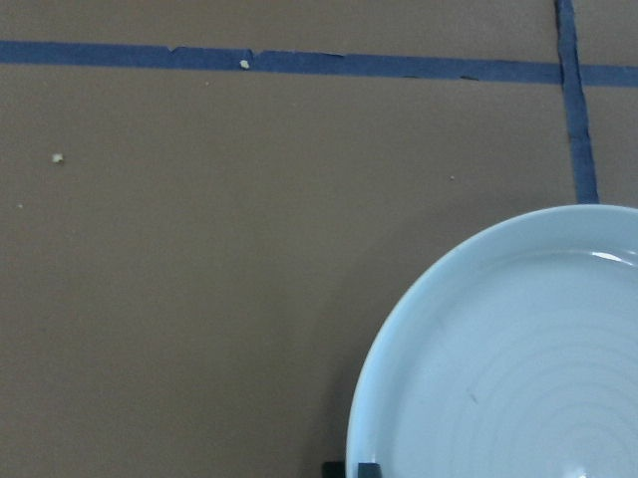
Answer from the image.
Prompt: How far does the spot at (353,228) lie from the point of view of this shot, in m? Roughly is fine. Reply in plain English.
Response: The spot at (353,228) appears at a camera distance of 0.19 meters.

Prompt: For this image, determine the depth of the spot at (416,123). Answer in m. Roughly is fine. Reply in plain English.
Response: Measured from the camera, the spot at (416,123) is 0.20 meters away.

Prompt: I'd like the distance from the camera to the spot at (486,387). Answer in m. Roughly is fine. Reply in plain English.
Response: The estimated depth of the spot at (486,387) from the camera is 0.17 meters.

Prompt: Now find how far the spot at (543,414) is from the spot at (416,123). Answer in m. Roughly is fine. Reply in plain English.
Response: Measured in 3D, the distance from the spot at (416,123) to the spot at (543,414) is 0.13 meters.

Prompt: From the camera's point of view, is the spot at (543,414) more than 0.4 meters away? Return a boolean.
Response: False

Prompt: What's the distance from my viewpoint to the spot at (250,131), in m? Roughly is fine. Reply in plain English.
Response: Seen from the camera, the spot at (250,131) lies at a depth of 0.19 meters.

